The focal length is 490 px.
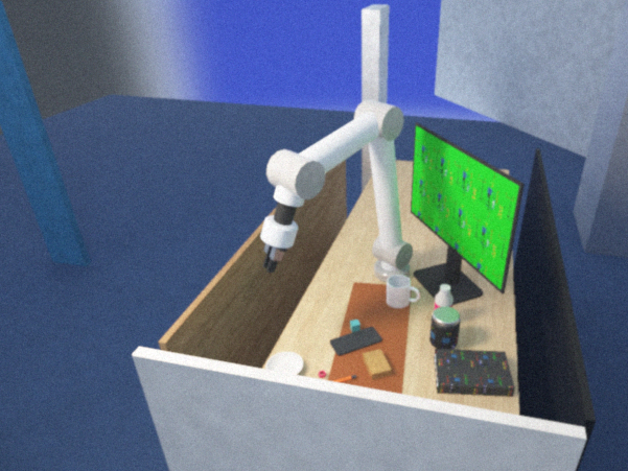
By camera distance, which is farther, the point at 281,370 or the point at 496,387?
the point at 281,370

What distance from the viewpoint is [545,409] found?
4.647ft

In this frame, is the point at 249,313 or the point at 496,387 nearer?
the point at 496,387

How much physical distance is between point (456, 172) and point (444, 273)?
1.340 feet

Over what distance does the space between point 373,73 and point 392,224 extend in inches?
38.77

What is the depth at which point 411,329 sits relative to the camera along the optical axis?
1.476 meters

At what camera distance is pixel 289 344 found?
145.8 cm

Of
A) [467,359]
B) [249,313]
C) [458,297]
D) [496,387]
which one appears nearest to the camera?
[496,387]

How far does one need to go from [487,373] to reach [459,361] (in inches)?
3.17

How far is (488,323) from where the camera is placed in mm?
1476

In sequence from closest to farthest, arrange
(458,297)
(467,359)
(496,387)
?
(496,387), (467,359), (458,297)

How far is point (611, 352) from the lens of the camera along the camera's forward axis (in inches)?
85.18

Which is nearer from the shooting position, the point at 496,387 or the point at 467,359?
the point at 496,387

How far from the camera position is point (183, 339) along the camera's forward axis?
1381 mm

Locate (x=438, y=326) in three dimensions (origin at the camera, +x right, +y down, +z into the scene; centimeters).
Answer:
(35.0, 25.7, 135.1)

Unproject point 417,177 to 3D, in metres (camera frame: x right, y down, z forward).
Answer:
(0.365, -0.208, 1.709)

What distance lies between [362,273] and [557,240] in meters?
0.699

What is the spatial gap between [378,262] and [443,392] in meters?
0.596

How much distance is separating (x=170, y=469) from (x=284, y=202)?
2.033ft

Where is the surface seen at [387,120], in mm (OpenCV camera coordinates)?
(203, -319, 1349)

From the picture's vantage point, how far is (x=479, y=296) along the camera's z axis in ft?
5.194

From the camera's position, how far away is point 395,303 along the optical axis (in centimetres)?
155.8

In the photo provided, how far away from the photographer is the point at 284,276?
6.809ft
